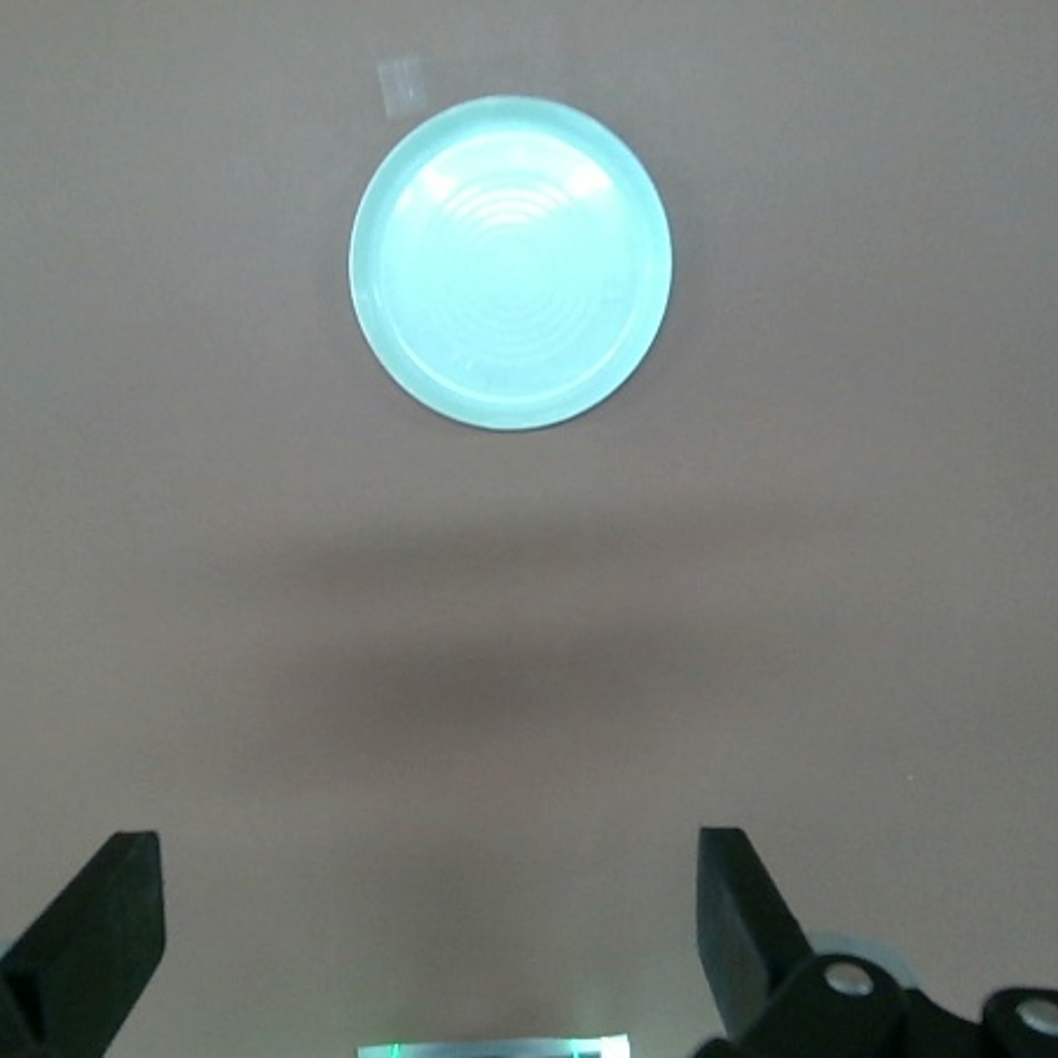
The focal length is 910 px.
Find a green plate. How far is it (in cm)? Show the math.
Position in the image: (511, 260)
Edge pixels: (511, 97), (511, 429)
Span in pixels = 429 - 97 = 332 px
Actual span: about 18.9 cm
Distance from the camera = focal length * actual span / span in pixels = 910 * 18.9 / 332 = 51.8 cm
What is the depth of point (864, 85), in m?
0.51
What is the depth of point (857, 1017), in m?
0.10
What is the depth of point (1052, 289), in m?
0.53
